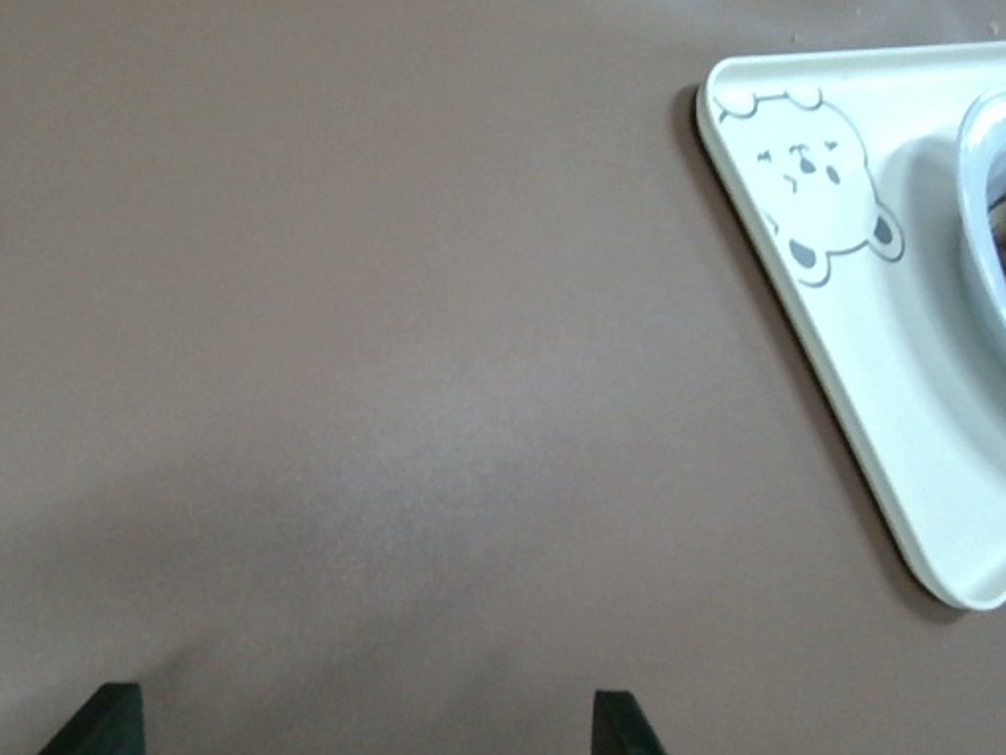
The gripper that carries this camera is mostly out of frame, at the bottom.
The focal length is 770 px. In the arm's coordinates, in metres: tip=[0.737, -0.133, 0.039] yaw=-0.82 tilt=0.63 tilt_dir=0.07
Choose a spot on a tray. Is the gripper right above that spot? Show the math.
Tray: pixel (831, 146)
Where the gripper would land: (315, 736)
Gap right in the image ≈ 0.274 m
Gap up in the image ≈ 0.290 m
Image right, in the arm's axes = (cos(yaw), sin(yaw)) = (cos(-0.82), sin(-0.82)) = (0.682, -0.731)
Image up, in the arm's axes = (-sin(yaw), cos(yaw)) = (0.731, 0.682)
Move = gap right * image right + gap up * image up = 0.274 * (0.682, -0.731) + 0.290 * (0.731, 0.682) = (0.399, -0.003) m
New position = tip + move = (0.737, -0.133) + (0.399, -0.003) = (1.136, -0.136) m
Length of the move = sqrt(0.399^2 + (-0.003)^2) = 0.399 m
Lined up (within 0.02 m)? 0.399 >= 0.02, so no
